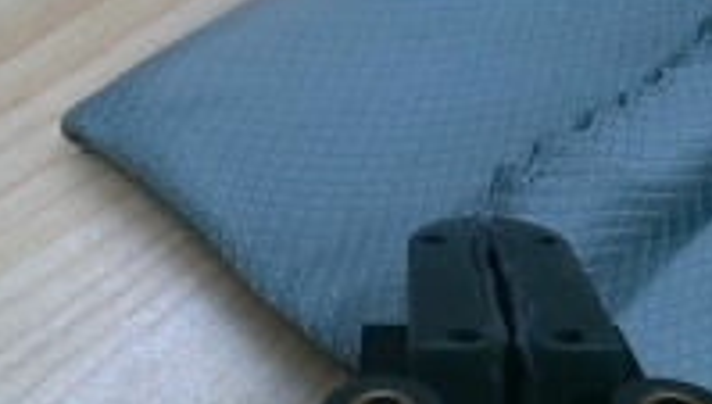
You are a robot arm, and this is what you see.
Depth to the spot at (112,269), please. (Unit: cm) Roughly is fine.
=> 13 centimeters.
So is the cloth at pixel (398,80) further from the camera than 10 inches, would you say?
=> Nope.
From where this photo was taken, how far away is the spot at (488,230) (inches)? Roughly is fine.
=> 4 inches.
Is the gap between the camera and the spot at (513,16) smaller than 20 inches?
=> Yep.
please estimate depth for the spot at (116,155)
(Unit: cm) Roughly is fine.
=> 13 centimeters.
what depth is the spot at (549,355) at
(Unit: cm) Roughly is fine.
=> 7 centimeters.
